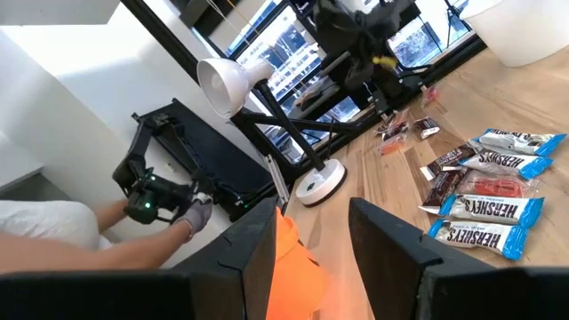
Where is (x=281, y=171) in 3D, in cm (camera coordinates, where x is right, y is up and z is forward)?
(-1.9, -3.1, 88.6)

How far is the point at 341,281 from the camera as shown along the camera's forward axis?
38.3 cm

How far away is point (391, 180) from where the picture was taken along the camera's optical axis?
18.69 inches

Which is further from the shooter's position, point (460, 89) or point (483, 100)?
point (460, 89)

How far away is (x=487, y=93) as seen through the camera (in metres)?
0.474

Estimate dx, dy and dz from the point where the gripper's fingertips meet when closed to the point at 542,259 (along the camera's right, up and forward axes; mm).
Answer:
(191, -59, 118)

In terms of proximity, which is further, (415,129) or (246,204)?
(246,204)

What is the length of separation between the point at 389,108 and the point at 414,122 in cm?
12.7

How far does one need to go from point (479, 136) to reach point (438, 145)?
86 millimetres

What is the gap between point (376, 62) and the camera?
0.572 meters

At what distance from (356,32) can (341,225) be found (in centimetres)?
33.2

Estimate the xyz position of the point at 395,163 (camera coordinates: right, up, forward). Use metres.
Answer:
(0.191, -0.004, 0.516)

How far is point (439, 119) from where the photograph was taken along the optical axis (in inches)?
20.48

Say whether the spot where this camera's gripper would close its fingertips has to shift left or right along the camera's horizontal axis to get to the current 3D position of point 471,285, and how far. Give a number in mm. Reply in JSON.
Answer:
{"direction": "right", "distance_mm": 19}

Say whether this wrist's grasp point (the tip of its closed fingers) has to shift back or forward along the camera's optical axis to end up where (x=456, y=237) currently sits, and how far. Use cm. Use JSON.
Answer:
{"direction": "forward", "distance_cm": 18.2}

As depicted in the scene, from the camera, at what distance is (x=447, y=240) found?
297 mm

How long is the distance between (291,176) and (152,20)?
54.9 centimetres

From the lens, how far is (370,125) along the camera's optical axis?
76.8 centimetres

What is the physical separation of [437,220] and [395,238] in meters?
0.301

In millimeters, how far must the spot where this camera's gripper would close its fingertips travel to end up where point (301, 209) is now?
576

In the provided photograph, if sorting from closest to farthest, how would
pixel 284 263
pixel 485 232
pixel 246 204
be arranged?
pixel 485 232 < pixel 284 263 < pixel 246 204

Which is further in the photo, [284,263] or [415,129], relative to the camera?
[415,129]

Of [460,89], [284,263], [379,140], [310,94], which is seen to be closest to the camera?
[284,263]

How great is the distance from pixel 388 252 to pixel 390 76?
68.3cm

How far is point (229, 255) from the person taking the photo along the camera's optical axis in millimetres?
65

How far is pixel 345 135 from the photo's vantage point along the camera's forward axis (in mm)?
805

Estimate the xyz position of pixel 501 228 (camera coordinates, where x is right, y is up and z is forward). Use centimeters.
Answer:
(19.7, -6.2, 26.5)
